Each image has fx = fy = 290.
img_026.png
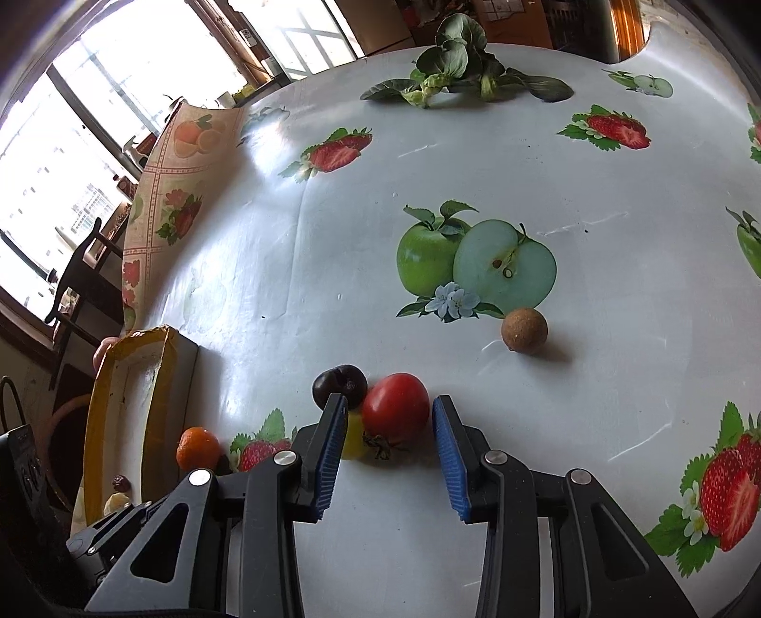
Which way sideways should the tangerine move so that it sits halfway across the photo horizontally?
Right.
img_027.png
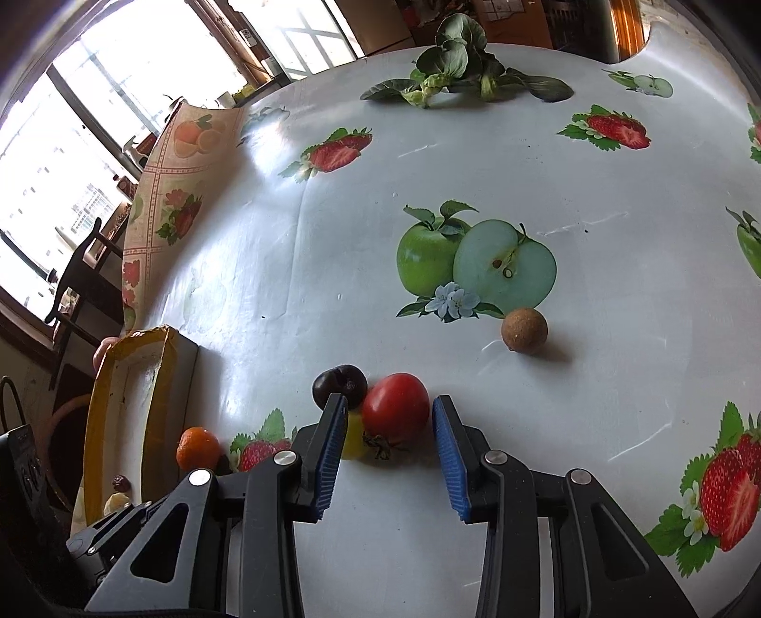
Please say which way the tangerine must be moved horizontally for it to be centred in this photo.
Right.
